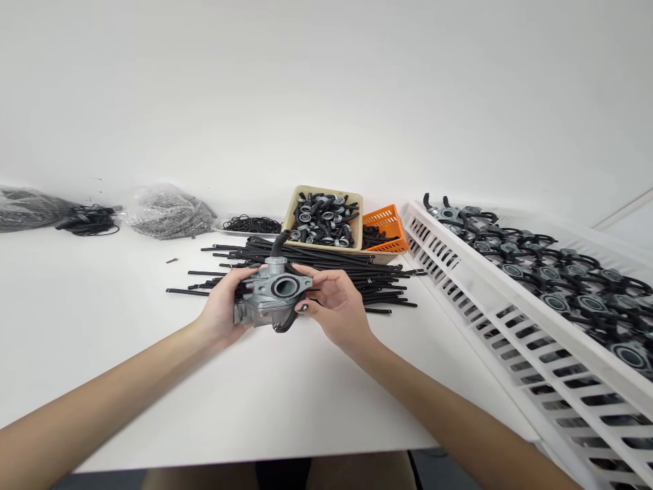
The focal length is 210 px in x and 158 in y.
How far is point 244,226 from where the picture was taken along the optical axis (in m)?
0.48

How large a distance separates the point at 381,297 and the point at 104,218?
596mm

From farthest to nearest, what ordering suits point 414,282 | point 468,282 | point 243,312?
point 414,282
point 468,282
point 243,312

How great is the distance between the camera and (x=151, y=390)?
17.8cm

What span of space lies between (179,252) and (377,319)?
0.39 meters

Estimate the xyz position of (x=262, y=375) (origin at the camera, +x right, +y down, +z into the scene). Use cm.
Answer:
(-7.1, 18.8, 23.2)

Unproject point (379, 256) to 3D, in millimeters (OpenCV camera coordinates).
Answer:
(106, 31, 439)

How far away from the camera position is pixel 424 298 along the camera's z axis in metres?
0.40

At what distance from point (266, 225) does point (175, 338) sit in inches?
13.67

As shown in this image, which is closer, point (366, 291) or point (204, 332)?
point (204, 332)

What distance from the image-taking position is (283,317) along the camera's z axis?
213 mm

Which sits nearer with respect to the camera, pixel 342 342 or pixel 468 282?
pixel 342 342

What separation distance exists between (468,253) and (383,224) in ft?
0.69

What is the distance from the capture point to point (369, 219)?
1.708 feet

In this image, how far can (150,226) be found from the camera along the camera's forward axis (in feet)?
1.22

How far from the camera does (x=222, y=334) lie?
0.681 ft

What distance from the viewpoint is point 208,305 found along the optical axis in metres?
0.20

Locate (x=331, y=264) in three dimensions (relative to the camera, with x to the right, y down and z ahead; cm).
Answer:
(0.9, 4.5, 37.5)

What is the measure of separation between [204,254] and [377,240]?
35.6cm

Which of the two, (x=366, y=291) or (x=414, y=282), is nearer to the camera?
(x=366, y=291)

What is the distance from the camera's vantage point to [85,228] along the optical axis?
40.2cm

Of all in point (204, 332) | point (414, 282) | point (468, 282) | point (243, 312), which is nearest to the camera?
point (204, 332)

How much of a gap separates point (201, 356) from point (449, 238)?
16.08 inches
